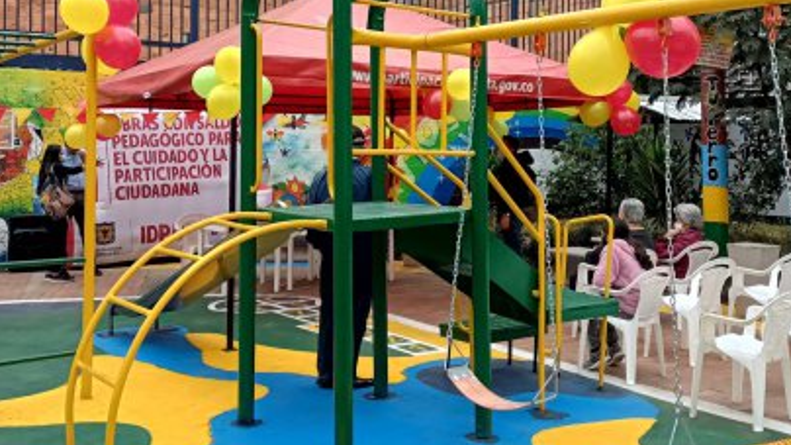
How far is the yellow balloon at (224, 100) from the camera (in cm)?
720.3
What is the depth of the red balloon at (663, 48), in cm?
439.1
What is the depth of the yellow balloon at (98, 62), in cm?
612.5
